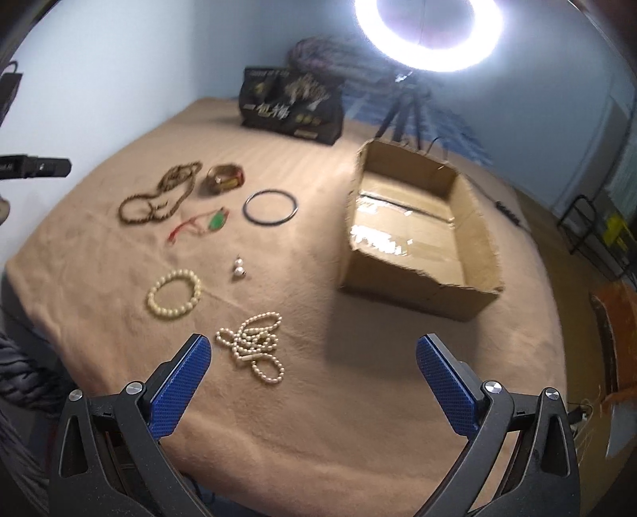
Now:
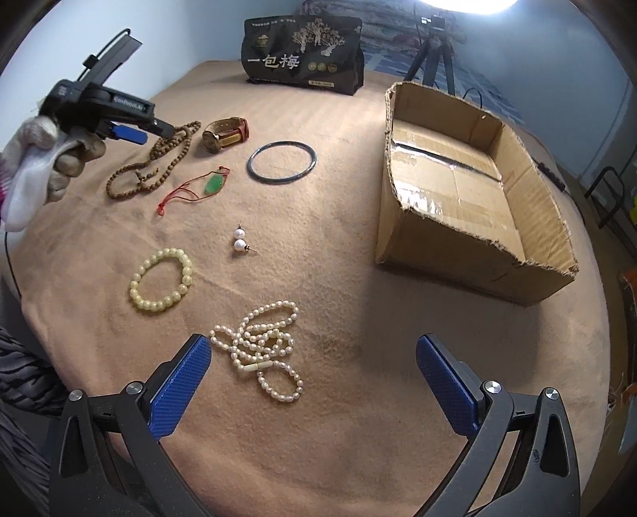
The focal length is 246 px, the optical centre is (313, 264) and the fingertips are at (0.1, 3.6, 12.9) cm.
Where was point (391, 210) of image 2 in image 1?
[346, 250]
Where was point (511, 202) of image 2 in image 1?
[458, 239]
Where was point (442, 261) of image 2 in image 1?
[385, 286]
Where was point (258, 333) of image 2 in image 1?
[252, 334]
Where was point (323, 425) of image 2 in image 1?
[299, 401]
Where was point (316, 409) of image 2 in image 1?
[294, 389]
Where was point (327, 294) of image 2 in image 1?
[302, 308]
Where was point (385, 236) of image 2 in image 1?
[344, 269]
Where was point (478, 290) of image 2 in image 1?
[420, 309]
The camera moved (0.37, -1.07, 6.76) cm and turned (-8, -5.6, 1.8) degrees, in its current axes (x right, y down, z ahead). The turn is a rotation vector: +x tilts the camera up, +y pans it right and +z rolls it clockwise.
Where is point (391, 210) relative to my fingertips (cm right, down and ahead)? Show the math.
Match in image 1: (346, 250)
Lens distortion: too large to triangulate
Depth ≈ 13.5 cm
Right of the camera ≈ 4.5 cm
Down from the camera ≈ -3.1 cm
From the fingertips = (right, down, depth) - fingertips = (4.5, -3.1, 13.5) - (0.1, 3.6, 12.9) = (4.4, -6.7, 0.6) cm
Between the fingers? no
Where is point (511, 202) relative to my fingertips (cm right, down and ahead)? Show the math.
Match in image 1: (458, 239)
Lens distortion: too large to triangulate
Depth ≈ 20.9 cm
Right of the camera ≈ 23.0 cm
Down from the camera ≈ -7.2 cm
From the fingertips = (right, down, depth) - fingertips = (23.0, -7.2, 20.9) - (0.1, 3.6, 12.9) = (22.9, -10.8, 8.0) cm
Between the fingers? no
